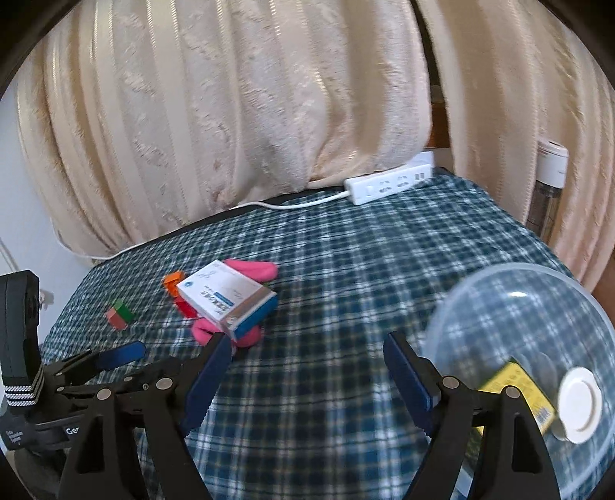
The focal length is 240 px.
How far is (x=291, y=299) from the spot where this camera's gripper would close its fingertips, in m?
0.140

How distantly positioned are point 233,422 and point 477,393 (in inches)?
7.28

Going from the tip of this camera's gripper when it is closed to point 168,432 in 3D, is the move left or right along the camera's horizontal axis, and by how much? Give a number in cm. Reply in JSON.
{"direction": "left", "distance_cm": 4.2}

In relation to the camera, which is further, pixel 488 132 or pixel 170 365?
pixel 488 132

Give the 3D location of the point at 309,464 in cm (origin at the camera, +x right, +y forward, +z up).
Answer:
(0.0, 12.9, -14.0)

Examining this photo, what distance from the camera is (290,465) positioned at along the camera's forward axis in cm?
13.1

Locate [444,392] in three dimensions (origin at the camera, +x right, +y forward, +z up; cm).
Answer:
(4.7, 6.5, -4.2)

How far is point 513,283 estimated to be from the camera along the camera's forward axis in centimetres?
17.1

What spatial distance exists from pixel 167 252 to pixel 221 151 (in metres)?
0.257

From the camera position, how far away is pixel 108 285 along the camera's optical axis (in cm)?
45.4

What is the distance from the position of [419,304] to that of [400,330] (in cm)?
3.6

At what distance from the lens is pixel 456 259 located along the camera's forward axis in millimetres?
243

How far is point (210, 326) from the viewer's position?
0.778 ft

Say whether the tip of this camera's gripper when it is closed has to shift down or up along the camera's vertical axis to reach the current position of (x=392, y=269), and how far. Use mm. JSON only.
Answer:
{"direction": "up", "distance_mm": 39}

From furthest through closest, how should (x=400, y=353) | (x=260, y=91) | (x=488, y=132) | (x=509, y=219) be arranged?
(x=488, y=132) → (x=260, y=91) → (x=509, y=219) → (x=400, y=353)

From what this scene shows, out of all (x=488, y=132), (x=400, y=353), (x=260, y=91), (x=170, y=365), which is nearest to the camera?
(x=400, y=353)

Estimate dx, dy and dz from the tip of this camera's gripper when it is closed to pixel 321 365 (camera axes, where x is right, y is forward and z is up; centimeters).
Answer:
(1.0, 6.6, -4.6)

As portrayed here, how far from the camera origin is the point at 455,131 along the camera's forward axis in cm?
37.7

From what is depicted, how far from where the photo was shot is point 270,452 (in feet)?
0.463

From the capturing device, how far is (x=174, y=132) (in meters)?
0.397

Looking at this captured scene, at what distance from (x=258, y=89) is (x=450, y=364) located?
1.464ft

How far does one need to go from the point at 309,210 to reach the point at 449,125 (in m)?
0.363

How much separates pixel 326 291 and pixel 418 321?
10.7cm

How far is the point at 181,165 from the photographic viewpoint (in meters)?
0.453

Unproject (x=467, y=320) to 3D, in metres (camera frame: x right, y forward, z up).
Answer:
(0.149, 0.184, -0.047)

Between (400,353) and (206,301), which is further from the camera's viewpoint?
(206,301)

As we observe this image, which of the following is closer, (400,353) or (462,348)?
(400,353)
